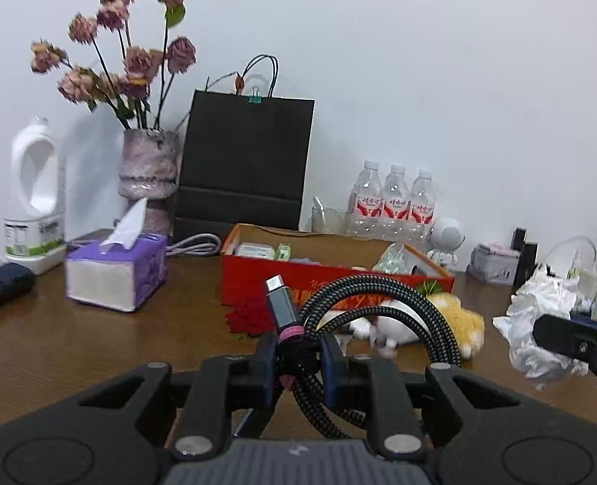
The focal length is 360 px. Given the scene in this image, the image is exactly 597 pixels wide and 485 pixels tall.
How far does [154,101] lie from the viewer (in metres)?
0.71

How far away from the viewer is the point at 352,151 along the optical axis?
778mm

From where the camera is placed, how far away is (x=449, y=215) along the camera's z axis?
80.5cm

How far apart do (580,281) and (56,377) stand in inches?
36.43

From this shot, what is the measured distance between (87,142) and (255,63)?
1.529 feet

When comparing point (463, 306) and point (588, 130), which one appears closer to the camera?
point (463, 306)

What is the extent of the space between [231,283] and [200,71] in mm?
553

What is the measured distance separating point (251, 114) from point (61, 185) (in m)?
0.38

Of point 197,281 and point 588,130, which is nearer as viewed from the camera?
point 197,281

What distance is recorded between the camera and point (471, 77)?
0.73 meters

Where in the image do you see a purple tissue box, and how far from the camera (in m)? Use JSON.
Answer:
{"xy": [120, 268], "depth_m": 0.377}

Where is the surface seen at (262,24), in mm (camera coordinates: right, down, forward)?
(-84, -507, 716)

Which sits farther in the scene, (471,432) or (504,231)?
(504,231)

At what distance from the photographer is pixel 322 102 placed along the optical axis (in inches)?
29.73

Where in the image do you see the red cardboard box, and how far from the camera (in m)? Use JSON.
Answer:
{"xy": [254, 277], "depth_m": 0.452}

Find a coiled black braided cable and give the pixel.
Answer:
[374,284]

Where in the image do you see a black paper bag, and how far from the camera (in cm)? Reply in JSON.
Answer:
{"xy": [249, 172], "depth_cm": 68.1}

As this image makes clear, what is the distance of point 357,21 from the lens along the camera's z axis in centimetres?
71.1

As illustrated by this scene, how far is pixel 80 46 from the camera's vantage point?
715 millimetres

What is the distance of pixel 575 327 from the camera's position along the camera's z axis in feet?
0.44

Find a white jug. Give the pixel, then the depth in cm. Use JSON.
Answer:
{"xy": [36, 187], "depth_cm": 44.8}

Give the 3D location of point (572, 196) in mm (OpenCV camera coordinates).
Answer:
(774, -137, 785)
